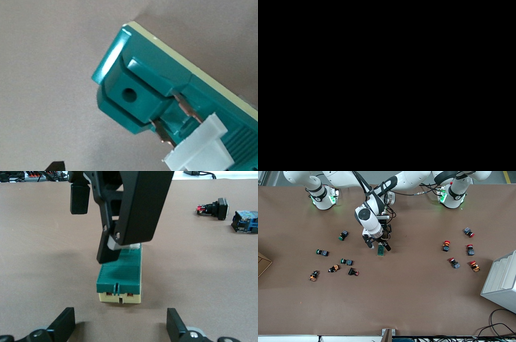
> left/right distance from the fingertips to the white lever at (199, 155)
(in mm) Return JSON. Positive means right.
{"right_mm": 35}
